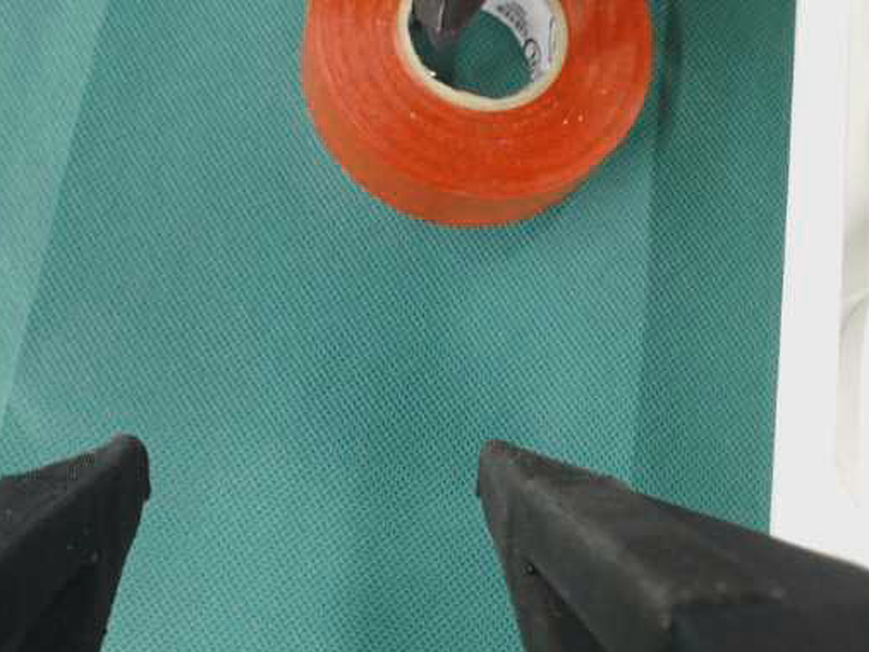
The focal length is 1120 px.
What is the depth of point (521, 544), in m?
0.13
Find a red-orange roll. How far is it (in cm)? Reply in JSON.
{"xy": [457, 158], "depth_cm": 22.8}
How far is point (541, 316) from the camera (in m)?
0.24
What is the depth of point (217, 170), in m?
0.24
